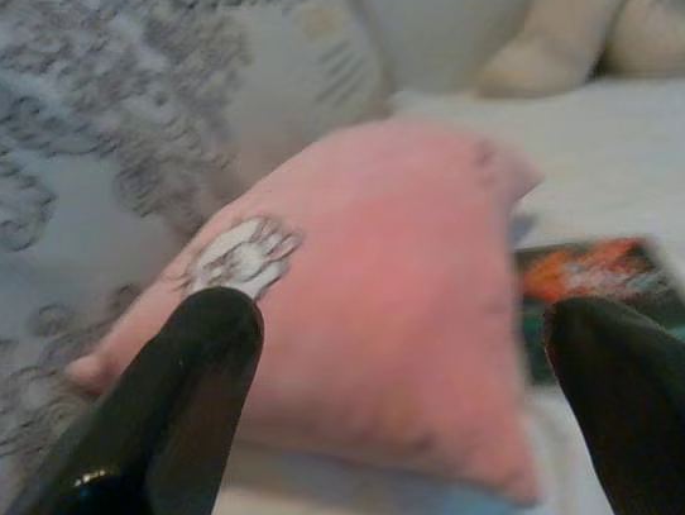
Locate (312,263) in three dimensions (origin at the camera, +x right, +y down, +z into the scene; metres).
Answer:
(-0.017, 0.004, 0.306)

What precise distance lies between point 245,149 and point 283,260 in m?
0.212

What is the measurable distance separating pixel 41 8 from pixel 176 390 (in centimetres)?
37.6

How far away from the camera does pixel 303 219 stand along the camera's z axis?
0.341 metres

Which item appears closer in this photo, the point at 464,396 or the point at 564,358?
the point at 564,358

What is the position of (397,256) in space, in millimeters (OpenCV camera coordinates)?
(33, 0, 307)

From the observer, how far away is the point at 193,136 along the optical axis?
434mm

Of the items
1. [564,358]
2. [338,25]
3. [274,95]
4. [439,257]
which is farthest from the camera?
[338,25]

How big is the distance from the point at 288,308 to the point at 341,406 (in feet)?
0.201

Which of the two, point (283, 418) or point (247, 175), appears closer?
point (283, 418)

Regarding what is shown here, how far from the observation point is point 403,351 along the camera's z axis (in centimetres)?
26.5

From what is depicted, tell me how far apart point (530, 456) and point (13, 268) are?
0.963 feet

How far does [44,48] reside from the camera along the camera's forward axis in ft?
1.116

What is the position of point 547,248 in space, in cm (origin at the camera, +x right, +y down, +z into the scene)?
(20.5, -0.8, 50.8)

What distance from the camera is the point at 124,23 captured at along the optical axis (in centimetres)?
40.6

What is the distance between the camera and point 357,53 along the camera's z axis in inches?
36.68

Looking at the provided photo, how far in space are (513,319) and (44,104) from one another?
1.043 ft

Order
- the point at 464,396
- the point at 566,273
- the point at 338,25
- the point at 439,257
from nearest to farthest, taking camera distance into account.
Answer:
the point at 464,396
the point at 439,257
the point at 566,273
the point at 338,25

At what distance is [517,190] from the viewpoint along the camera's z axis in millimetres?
466

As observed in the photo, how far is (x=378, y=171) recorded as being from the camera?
0.390 m

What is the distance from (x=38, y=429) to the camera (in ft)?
0.910

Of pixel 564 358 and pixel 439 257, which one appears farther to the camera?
pixel 439 257

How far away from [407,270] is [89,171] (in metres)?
0.215
